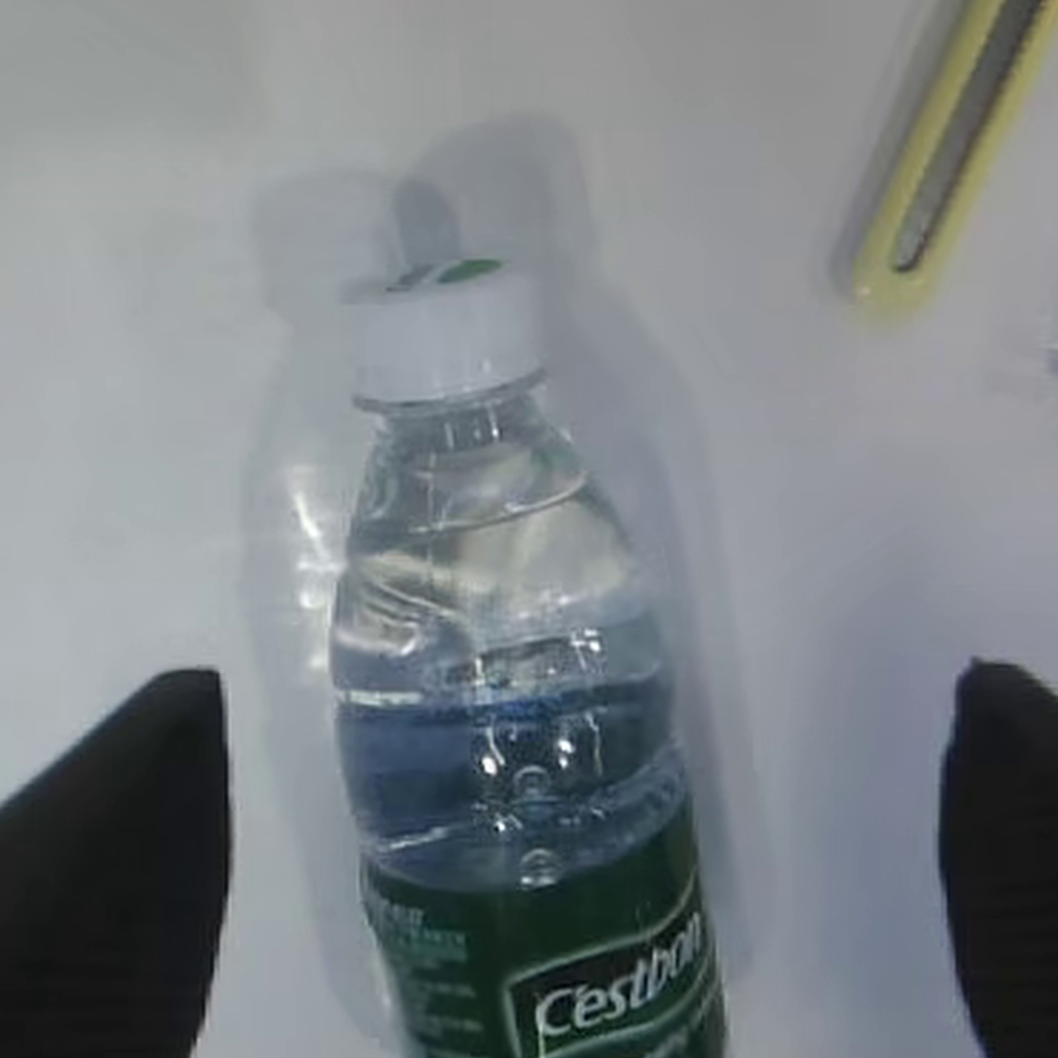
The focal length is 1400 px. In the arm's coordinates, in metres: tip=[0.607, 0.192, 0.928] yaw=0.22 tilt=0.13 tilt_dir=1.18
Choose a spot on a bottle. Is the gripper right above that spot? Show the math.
Bottle: at (506, 728)
Spot straight below the gripper: (532, 441)
Gap right in the picture ~ -0.005 m
Gap up in the picture ~ -0.045 m
Picture right, in the arm's axes = (cos(yaw), sin(yaw)) = (cos(0.22), sin(0.22)) = (0.976, 0.218)
Picture up, in the arm's axes = (-sin(yaw), cos(yaw)) = (-0.218, 0.976)
Move = gap right * picture right + gap up * picture up = -0.005 * (0.976, 0.218) + (-0.045) * (-0.218, 0.976) = (0.005, -0.045) m
New position = tip + move = (0.607, 0.192) + (0.005, -0.045) = (0.612, 0.147) m
Distance to move = sqrt(0.005**2 + (-0.045)**2) = 0.045 m
Lined up (within 0.02 m)? 0.045 >= 0.02, so no
